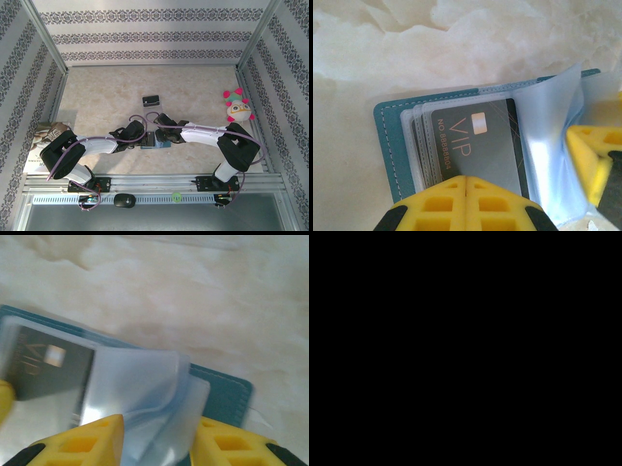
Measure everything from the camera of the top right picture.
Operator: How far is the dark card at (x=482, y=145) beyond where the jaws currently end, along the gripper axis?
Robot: Still 18 mm.
